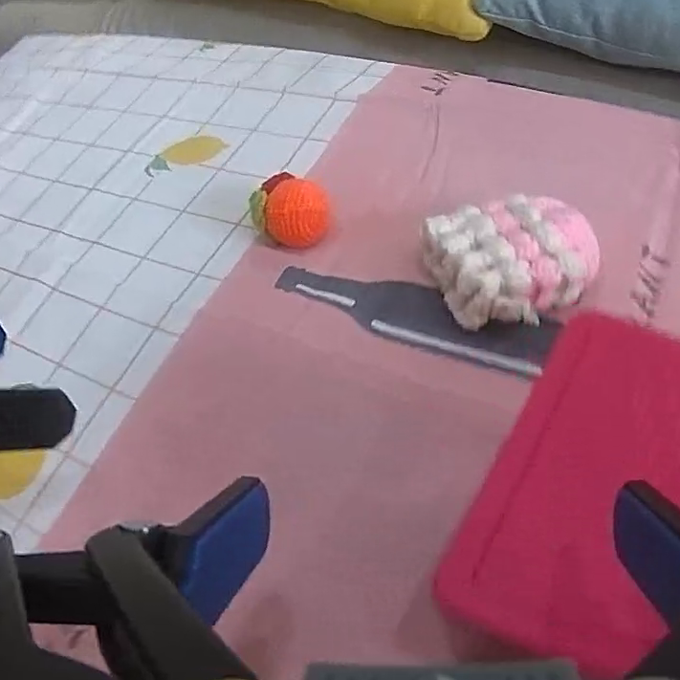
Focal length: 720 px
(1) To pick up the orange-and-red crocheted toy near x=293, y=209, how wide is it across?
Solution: 52 mm
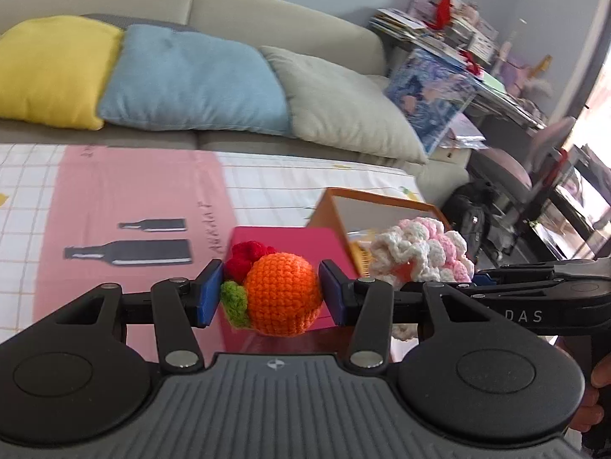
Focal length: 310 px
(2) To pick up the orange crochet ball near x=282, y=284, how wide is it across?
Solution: 30 mm
